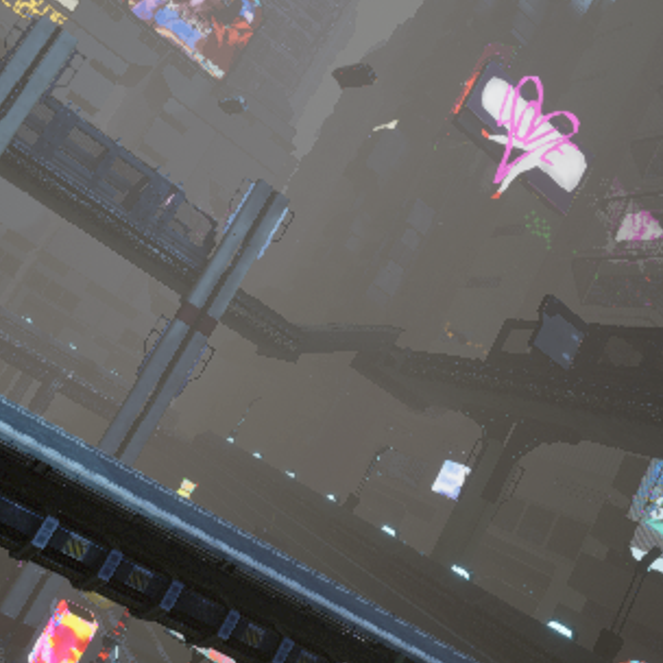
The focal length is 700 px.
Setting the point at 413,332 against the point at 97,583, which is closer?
the point at 97,583

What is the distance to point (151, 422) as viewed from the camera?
3600 cm

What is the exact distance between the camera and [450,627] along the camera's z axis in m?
32.0

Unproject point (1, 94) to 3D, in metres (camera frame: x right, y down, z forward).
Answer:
(-16.08, -11.53, 31.06)

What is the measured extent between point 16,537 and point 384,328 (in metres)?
34.4

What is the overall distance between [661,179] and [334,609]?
5490 centimetres

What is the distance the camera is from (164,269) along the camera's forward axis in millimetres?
37353

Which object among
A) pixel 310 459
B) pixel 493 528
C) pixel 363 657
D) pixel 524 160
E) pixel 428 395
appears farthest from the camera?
pixel 310 459

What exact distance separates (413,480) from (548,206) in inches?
1066

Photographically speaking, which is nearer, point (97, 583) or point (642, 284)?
point (97, 583)

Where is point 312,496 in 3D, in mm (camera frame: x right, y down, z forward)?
(-1586, 10326, 45426)

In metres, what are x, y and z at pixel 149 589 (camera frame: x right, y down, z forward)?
(-3.40, 4.68, 12.60)

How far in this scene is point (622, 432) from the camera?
34347 millimetres

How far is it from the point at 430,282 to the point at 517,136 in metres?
20.7

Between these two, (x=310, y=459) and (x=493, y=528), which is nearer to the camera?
(x=493, y=528)

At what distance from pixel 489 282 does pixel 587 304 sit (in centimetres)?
1177

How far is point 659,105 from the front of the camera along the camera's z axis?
64.5 m

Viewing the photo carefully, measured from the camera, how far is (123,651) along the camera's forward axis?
42.0m

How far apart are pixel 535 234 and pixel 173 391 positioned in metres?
42.7

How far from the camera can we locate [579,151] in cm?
6614

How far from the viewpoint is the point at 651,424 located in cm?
3134

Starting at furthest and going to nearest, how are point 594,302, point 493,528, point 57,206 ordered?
point 594,302
point 493,528
point 57,206

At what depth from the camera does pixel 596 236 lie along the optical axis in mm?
61512
